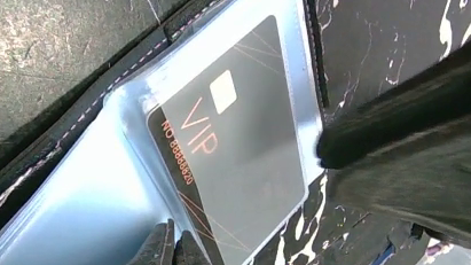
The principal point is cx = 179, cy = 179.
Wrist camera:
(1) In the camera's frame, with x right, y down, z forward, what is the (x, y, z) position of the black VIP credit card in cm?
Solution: (1.4, -1.4, 14.3)
